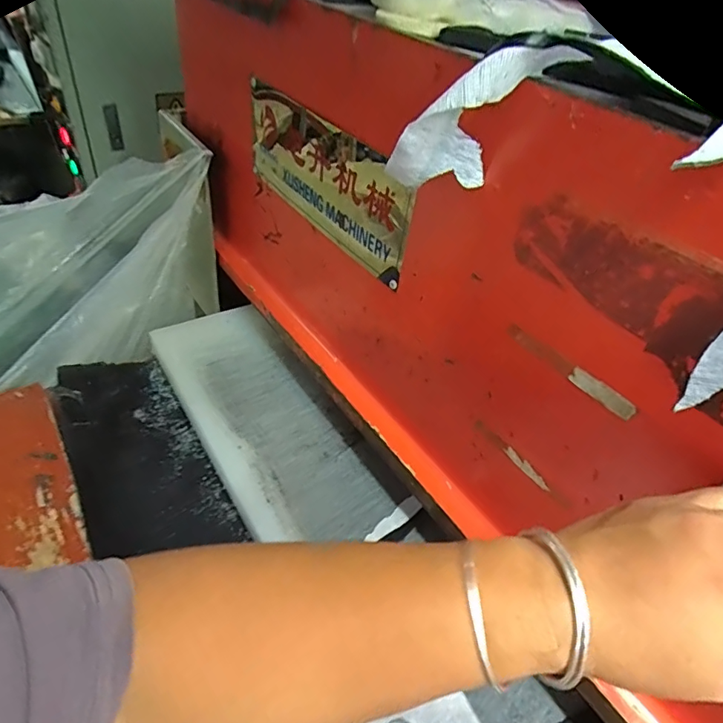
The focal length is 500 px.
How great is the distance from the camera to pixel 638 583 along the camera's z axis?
206 mm

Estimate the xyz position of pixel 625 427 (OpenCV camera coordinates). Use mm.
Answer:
(180, 45, 343)

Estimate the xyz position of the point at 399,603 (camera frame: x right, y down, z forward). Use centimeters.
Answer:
(1.7, 10.5, 21.9)

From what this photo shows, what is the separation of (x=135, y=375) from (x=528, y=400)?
1.585ft

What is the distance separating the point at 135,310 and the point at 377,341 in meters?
0.348

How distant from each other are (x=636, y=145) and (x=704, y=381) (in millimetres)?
118

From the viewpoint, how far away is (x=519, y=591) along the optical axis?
8.38 inches

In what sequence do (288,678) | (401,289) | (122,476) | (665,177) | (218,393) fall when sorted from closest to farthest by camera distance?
1. (288,678)
2. (665,177)
3. (401,289)
4. (122,476)
5. (218,393)

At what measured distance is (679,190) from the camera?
0.767 feet

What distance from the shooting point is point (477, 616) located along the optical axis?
0.680 ft

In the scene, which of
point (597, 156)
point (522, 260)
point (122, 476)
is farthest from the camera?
point (122, 476)

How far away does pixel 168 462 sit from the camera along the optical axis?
0.565m

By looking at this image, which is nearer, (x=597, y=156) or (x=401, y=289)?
(x=597, y=156)

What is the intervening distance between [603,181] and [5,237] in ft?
2.221

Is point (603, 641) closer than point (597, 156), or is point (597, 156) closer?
point (603, 641)

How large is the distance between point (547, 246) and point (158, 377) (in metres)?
0.517

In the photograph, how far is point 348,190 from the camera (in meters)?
0.443

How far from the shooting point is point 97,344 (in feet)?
2.124

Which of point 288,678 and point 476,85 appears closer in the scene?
point 288,678

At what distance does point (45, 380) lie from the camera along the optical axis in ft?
2.054

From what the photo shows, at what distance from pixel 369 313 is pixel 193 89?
1.402 feet

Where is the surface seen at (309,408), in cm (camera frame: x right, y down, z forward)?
(-6.2, 5.6, 60.2)

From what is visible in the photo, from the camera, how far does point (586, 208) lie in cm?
27.5
